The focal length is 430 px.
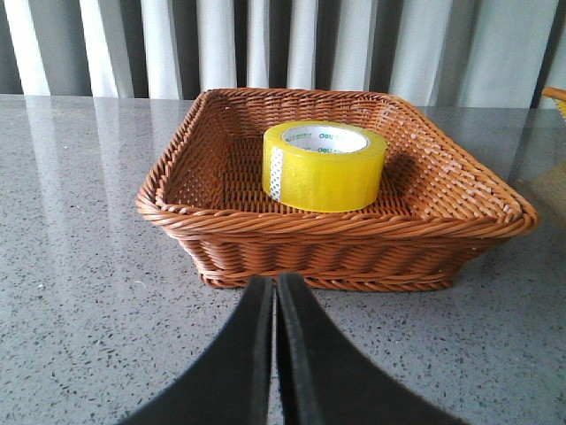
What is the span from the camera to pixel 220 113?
512mm

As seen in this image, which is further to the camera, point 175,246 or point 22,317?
point 175,246

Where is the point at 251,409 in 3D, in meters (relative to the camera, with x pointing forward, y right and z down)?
(0.061, -0.004, 0.030)

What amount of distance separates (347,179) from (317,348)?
0.286 metres

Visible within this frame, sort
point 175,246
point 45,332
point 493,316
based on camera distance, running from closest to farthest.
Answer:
point 45,332 < point 493,316 < point 175,246

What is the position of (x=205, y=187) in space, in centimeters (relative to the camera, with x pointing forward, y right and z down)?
(36.8, -6.6, -0.5)

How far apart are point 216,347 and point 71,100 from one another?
0.735 meters

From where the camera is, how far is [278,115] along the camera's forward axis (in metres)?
0.531

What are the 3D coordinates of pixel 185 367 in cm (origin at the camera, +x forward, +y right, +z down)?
(23.1, -5.2, 9.2)

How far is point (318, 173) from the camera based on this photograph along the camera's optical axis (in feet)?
1.153

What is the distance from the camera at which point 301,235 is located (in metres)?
0.245

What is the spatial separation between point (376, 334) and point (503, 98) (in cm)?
66.1

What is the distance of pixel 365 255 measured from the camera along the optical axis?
0.882 ft

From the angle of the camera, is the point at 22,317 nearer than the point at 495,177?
Yes

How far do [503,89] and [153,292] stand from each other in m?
0.718

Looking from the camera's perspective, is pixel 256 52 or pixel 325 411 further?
pixel 256 52

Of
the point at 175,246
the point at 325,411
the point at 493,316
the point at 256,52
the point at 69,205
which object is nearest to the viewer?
the point at 325,411

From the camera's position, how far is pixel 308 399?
6.5cm

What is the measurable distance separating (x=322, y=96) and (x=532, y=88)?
0.446m

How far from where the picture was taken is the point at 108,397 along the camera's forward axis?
0.214 meters

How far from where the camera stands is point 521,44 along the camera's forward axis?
73.0cm

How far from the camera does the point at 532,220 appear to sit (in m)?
0.252

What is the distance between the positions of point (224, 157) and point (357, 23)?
380 millimetres
